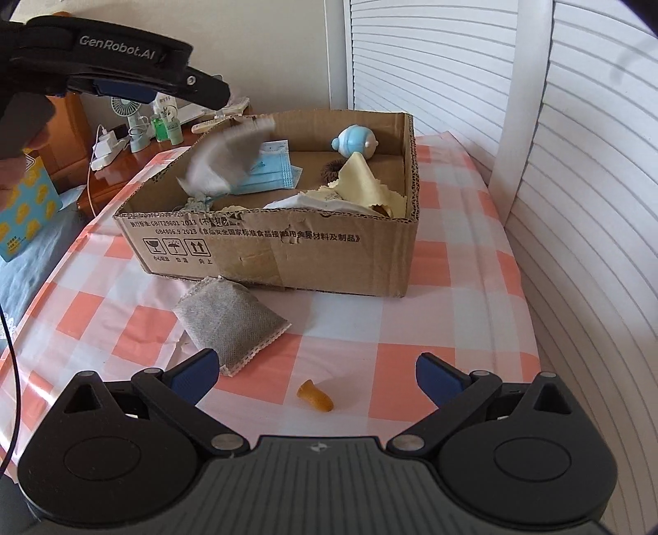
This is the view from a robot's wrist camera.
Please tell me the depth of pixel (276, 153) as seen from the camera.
314 millimetres
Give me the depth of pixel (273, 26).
706 millimetres
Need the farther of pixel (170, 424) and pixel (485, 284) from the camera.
Pixel (485, 284)
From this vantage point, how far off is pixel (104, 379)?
205 millimetres
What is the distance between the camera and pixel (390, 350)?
208 millimetres
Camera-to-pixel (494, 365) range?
187 millimetres
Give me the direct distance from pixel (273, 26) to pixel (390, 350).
1007 millimetres
